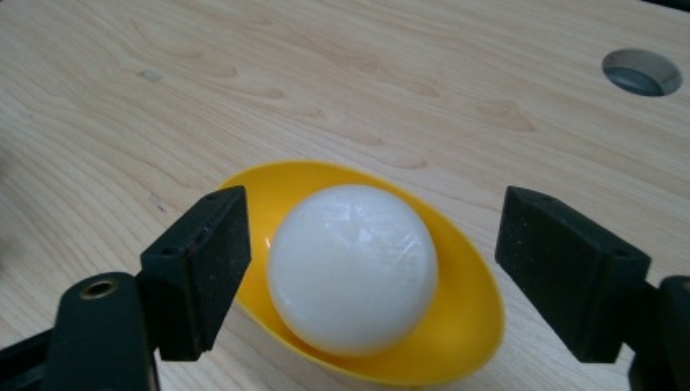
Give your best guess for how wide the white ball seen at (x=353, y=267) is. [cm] 6.2 centimeters
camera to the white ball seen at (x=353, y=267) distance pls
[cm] 12.5 centimeters
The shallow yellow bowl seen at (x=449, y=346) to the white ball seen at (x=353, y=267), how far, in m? 0.047 meters
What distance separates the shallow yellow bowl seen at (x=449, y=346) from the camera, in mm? 130 millimeters
